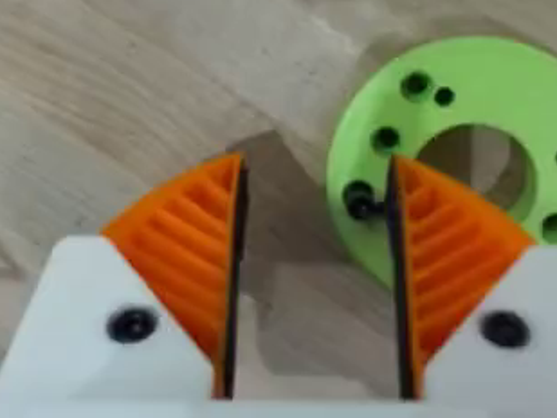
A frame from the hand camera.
1. Which of these is closer to the viewer: point <63, 263> or point <303, 177>?
point <63, 263>
2. Which of these is closer to the viewer: point <334, 287> or point <136, 352>?
point <136, 352>
3. what is distance of point <465, 47> to the camera
(Unit: centimetres) Digits only.
19.2
4. how far away is point <428, 31> from the camera in this shot
(Unit: centimetres) Digits only.
21.2
5. What's the depth to point <399, 62> (centimetres)? Digits only.
19.8
